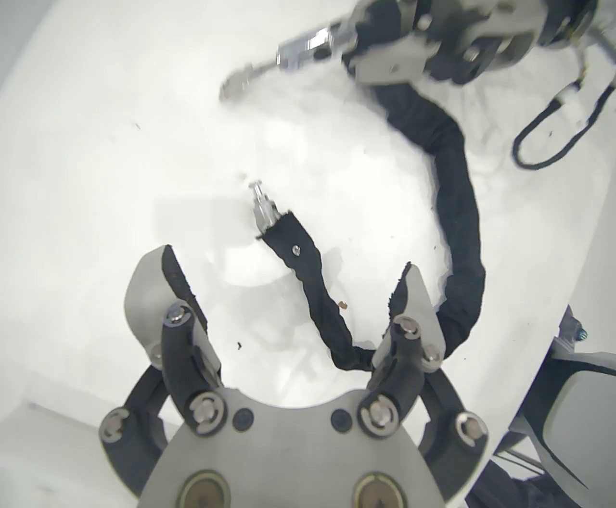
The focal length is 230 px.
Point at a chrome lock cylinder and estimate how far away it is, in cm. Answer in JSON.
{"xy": [303, 45], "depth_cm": 14.0}
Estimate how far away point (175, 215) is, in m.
0.169
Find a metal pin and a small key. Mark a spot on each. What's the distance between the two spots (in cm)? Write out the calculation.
Metal pin: at (259, 204), depth ≈ 17.9 cm
Small key: at (236, 83), depth ≈ 16.8 cm
Offset in the image plane ≈ 9.1 cm
Depth offset = 17.9 - 16.8 = 1.1 cm
Distance = √(offset in the image plane² + depth offset²) = √(9.1² + 1.1²) = 9.2 cm
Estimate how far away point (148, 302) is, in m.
0.080
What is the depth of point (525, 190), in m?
0.229
